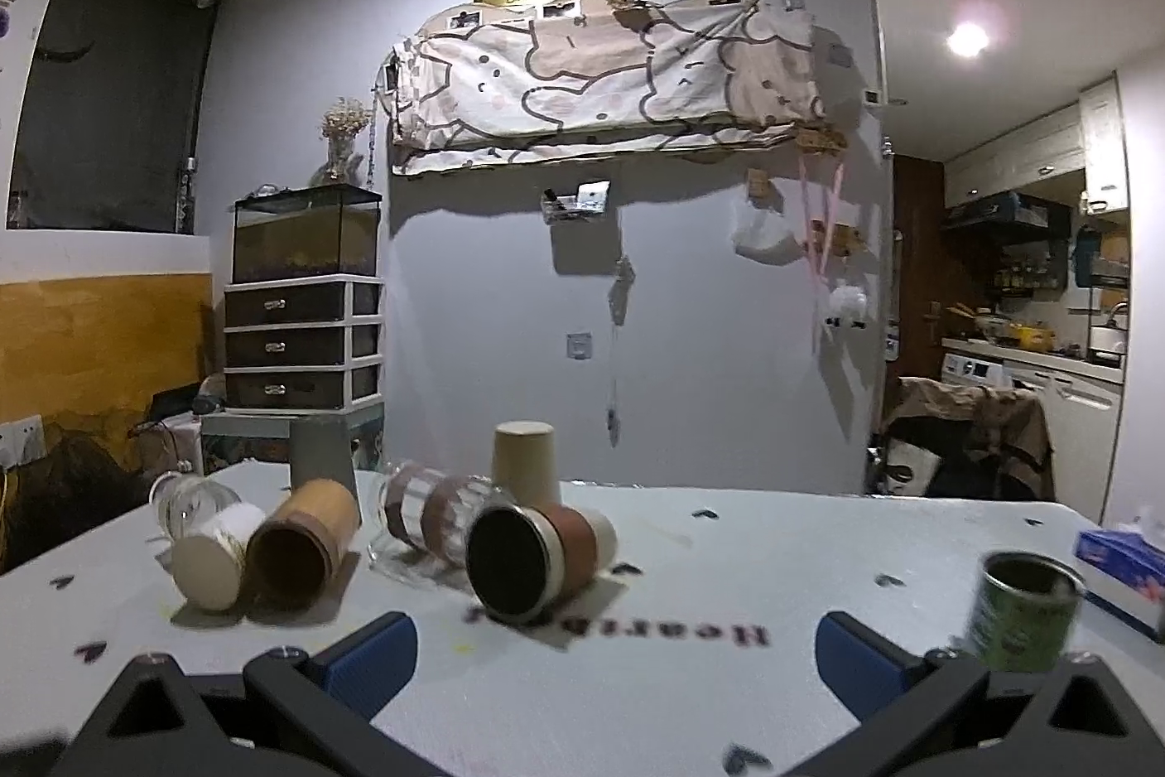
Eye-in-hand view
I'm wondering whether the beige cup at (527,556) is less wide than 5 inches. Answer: Yes.
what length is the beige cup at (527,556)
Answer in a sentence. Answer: It comes to about 4.3 inches.
